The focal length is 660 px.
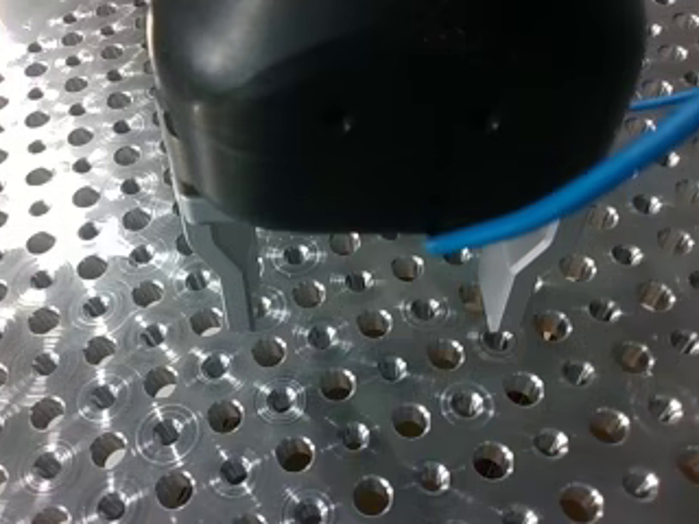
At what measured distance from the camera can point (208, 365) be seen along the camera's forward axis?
0.560 ft

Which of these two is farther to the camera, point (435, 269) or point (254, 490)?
point (435, 269)

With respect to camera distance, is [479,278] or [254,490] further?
[479,278]

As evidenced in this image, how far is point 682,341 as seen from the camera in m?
0.169

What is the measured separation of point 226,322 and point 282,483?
0.154 feet

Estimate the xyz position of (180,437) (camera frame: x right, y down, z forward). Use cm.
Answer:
(-4.1, 4.3, 15.8)

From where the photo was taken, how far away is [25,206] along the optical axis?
205 mm

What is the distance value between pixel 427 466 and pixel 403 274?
5.6 centimetres

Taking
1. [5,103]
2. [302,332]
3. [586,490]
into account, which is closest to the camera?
[586,490]

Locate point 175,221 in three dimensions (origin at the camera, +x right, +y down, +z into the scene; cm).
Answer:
(-5.2, -1.2, 19.9)

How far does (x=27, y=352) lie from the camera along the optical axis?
17.4 cm

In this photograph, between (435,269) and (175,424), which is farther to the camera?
(435,269)

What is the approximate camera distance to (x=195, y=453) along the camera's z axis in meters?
0.156

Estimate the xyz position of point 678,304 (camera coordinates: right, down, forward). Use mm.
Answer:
(84, 11, 174)

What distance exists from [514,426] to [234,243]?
0.078 m

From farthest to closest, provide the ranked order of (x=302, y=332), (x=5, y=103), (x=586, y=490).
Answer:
(x=5, y=103)
(x=302, y=332)
(x=586, y=490)

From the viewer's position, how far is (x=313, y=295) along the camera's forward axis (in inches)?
7.22

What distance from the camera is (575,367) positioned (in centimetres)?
16.6

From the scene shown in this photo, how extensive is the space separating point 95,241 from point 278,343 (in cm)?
6.7

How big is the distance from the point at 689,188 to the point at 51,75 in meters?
0.218

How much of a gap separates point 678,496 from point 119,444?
12.8 cm

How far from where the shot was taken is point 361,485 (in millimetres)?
150

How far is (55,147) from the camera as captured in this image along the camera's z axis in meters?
0.220
